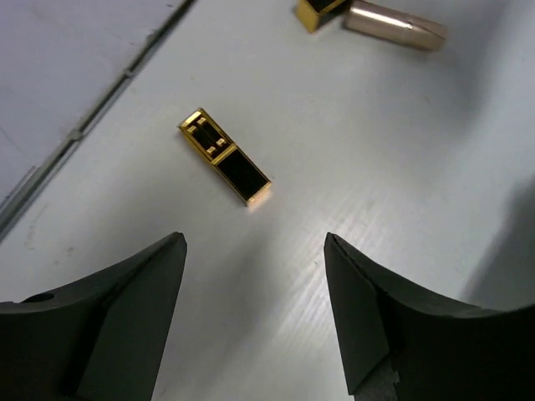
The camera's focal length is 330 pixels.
How far past the fingertips, in the pointing direction, is the lipstick @ x=394, y=23? Roughly is fine. Tell me briefly.
Approximately 194 mm.
How far in front of the end effector tip, along its axis, is the case @ x=226, y=156? Roughly is fine. Tell me briefly.
The case @ x=226, y=156 is 90 mm ahead.
Could you work out how far sideways the hand has to go to line up with the case @ x=226, y=156? Roughly is fine. Tell me briefly.
Roughly 23 mm left.
Do we move right or left to line up with the lipstick @ x=394, y=23? Tell me briefly.
Should be right.
